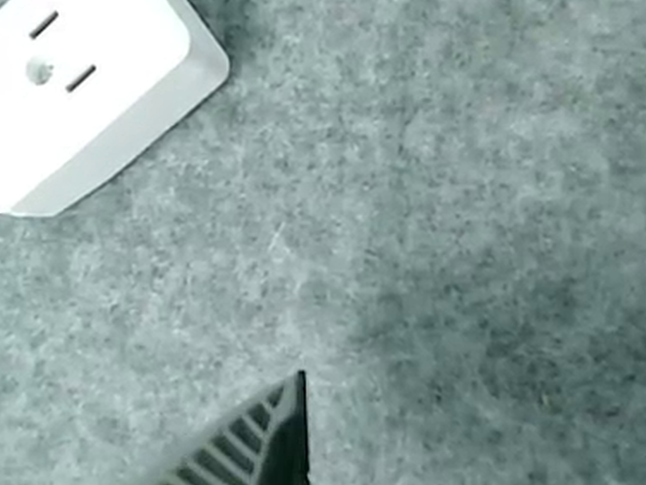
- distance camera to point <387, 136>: 12 cm
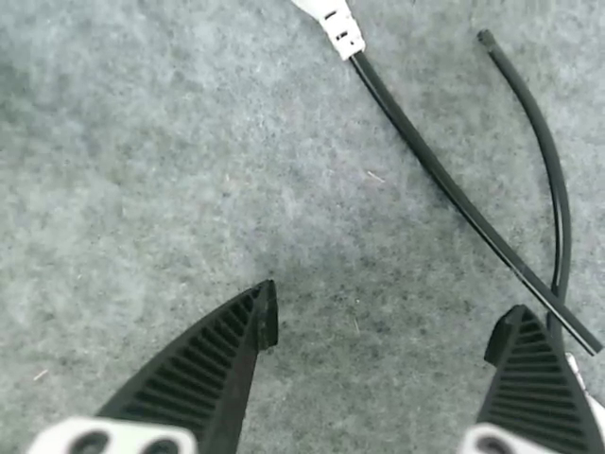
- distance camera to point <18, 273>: 13 cm
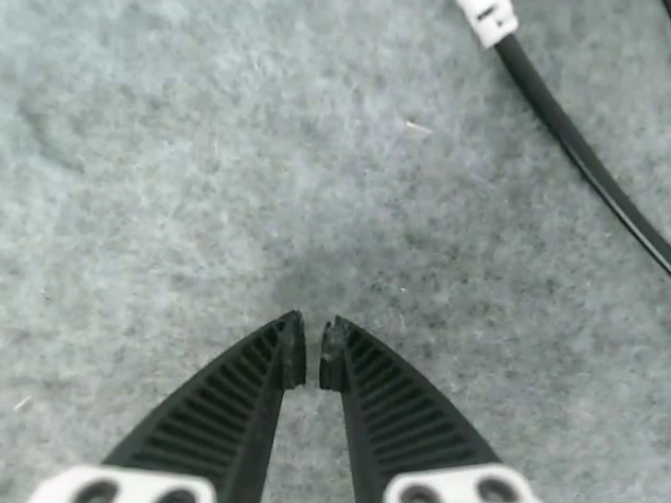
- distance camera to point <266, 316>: 13 cm
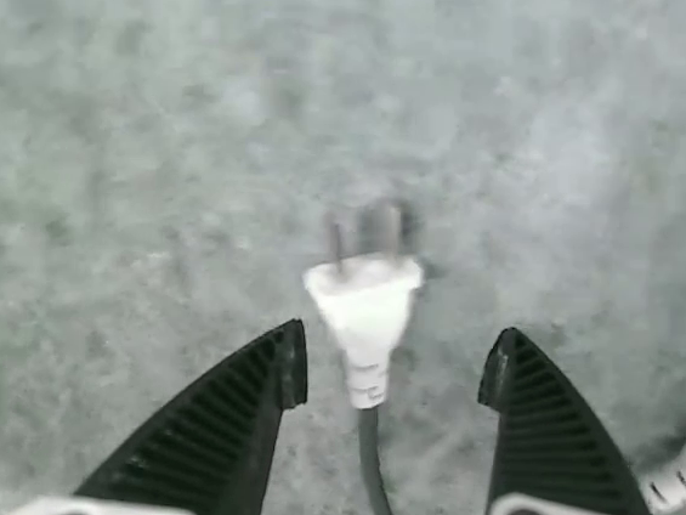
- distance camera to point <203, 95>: 12 cm
